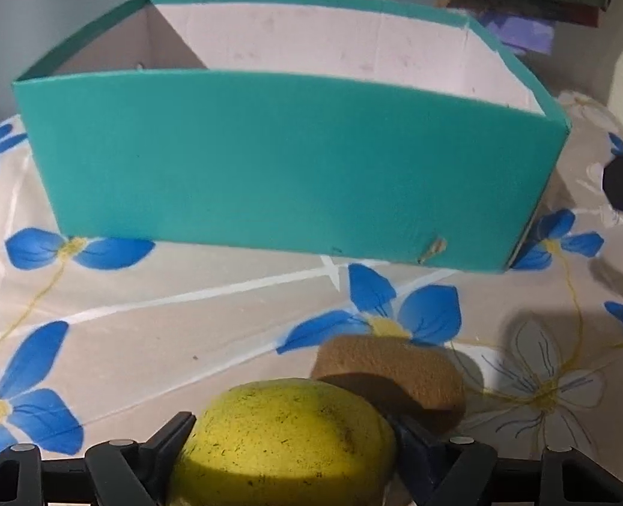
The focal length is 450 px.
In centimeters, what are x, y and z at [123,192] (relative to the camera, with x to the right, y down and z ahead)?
(-10.4, -3.6, 23.4)

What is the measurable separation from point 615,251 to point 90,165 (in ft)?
1.215

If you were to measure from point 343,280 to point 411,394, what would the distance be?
0.096 meters

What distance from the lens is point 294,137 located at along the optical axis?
20.7 cm

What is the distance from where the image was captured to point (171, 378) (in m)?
0.196

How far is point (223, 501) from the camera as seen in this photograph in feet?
0.280

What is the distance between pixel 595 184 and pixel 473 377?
28.2 centimetres

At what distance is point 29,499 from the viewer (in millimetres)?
62

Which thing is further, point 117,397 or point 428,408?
point 117,397

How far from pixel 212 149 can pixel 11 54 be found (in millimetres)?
318

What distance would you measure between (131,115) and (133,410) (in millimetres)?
140

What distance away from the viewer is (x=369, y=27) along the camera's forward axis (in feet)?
1.159

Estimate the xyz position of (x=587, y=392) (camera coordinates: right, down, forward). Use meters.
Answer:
(0.155, 0.072, 0.207)

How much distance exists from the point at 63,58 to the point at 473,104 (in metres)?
0.236

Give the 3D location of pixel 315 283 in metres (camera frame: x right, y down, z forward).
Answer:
(0.002, 0.016, 0.246)

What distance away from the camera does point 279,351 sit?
8.35 inches

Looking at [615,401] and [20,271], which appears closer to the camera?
[615,401]

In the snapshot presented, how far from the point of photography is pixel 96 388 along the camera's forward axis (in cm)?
18.7

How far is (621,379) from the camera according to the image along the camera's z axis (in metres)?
0.214

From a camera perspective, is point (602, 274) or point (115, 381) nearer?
point (115, 381)

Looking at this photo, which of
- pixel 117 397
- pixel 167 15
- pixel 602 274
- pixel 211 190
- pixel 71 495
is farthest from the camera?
pixel 167 15

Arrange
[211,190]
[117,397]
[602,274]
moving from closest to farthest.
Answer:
[117,397]
[211,190]
[602,274]

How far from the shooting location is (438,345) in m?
0.223
